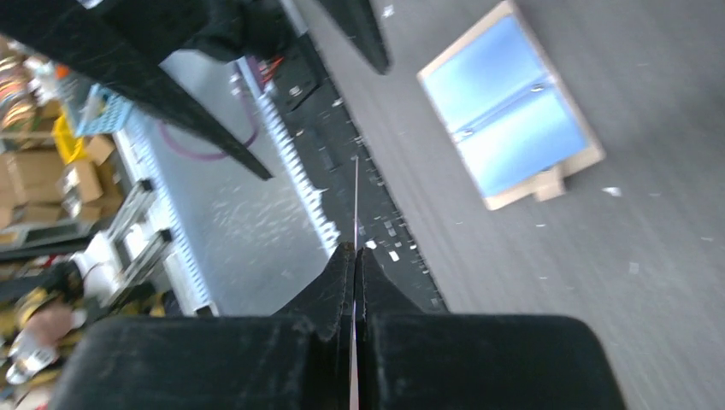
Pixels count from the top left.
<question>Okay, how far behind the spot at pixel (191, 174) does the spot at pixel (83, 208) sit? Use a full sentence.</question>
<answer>Measured from the camera, the spot at pixel (83, 208) sits behind the spot at pixel (191, 174) by 199.8cm.</answer>
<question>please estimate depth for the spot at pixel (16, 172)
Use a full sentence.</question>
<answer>Relative to the camera, the spot at pixel (16, 172) sits at a depth of 279.6cm.</answer>
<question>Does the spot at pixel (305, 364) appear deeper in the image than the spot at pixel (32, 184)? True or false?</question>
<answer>false</answer>
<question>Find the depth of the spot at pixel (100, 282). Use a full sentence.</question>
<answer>The camera is separated from the spot at pixel (100, 282) by 89.8cm.</answer>
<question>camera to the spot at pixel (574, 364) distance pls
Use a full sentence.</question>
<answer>Looking through the camera, the spot at pixel (574, 364) is about 3.2cm away.</answer>
